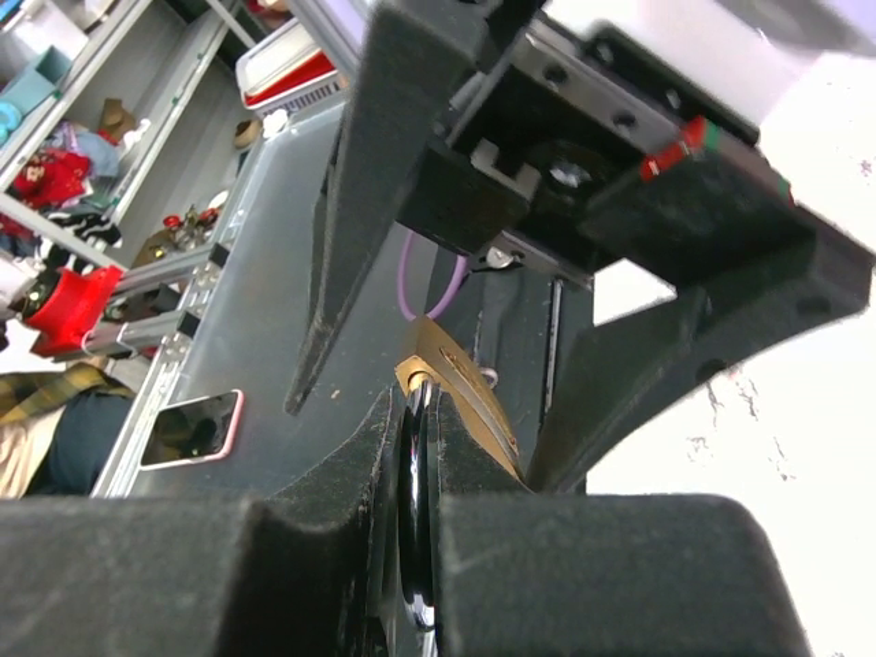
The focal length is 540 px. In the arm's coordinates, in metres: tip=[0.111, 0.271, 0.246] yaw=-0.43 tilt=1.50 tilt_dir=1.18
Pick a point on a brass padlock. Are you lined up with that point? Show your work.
Brass padlock: pixel (433, 355)
Spot straight below the gripper: (631, 563)
Error right in the picture ≈ -0.004 m
Error up in the picture ≈ 0.026 m
Picture right, in the arm's axes = (cos(yaw), sin(yaw)) = (cos(-0.43), sin(-0.43)) = (0.909, -0.417)
Picture up, in the arm's axes = (-sin(yaw), cos(yaw)) = (0.417, 0.909)
Move = error right × picture right + error up × picture up = -0.004 × (0.909, -0.417) + 0.026 × (0.417, 0.909) = (0.007, 0.025) m
New position = tip + move = (0.111, 0.271) + (0.007, 0.025) = (0.118, 0.296) m
Distance to move = √(0.007² + 0.025²) = 0.026 m
Lined up (within 0.02 m)? 0.026 ≥ 0.02, so no
